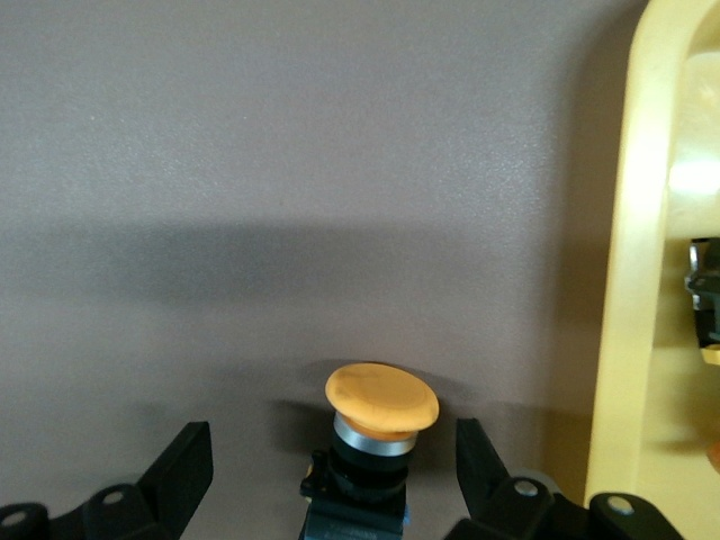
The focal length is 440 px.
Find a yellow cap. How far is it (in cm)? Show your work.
Location: (380, 398)
Endpoints: (330, 401), (437, 401)
Size in the image = 437 - 330 = 107 px
Actual size ~ 3.6 cm
Distance = focal length * actual size / size in the image = 440 * 3.6 / 107 = 14.8 cm
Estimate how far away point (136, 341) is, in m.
0.175
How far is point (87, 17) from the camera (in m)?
0.161
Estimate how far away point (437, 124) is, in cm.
15.3
